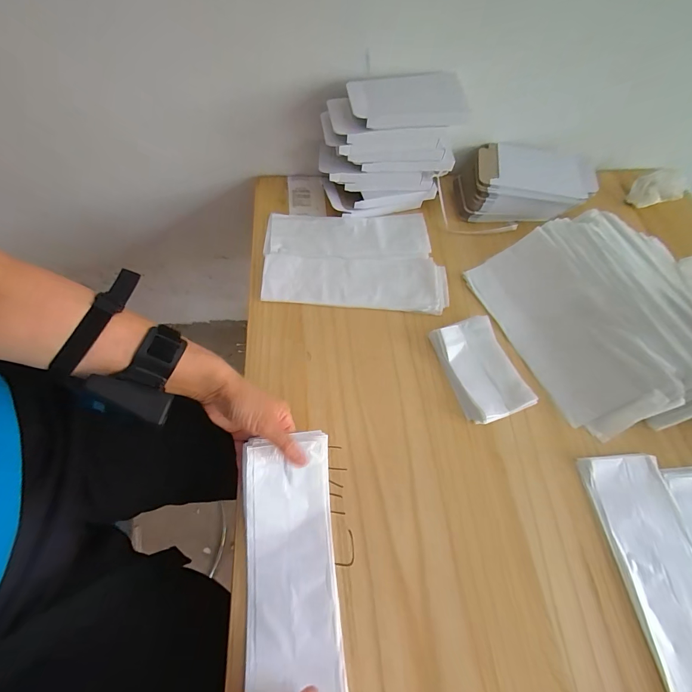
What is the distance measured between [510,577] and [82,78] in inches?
30.15

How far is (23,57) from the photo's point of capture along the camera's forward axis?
39.2 cm

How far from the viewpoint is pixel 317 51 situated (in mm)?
431

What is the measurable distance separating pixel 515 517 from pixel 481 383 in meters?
0.15

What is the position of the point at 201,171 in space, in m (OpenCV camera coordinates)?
(-0.249, -0.302, 0.575)

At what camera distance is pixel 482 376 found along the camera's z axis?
446 mm

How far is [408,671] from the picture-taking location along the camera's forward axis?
33.3cm

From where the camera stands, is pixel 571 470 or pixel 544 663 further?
pixel 571 470

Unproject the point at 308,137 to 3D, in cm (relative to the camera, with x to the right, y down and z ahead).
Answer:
(-6.0, -33.2, 53.5)

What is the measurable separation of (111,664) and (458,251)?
0.64m

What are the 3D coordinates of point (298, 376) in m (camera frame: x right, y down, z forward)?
(-0.061, 0.037, 0.445)

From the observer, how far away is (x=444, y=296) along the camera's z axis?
1.634 ft

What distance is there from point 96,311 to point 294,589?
31.3 cm

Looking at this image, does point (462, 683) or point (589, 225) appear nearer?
point (462, 683)

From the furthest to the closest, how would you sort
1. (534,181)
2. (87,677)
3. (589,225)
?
(534,181), (589,225), (87,677)

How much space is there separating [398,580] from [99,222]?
731 millimetres

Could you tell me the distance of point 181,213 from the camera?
636mm

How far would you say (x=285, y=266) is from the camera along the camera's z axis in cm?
50.7

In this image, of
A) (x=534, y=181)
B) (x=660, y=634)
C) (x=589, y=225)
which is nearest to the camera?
(x=660, y=634)

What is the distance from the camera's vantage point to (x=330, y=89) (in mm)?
453

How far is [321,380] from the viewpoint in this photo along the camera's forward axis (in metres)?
0.44

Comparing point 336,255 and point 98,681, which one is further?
point 336,255

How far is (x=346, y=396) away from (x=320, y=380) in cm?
3.9
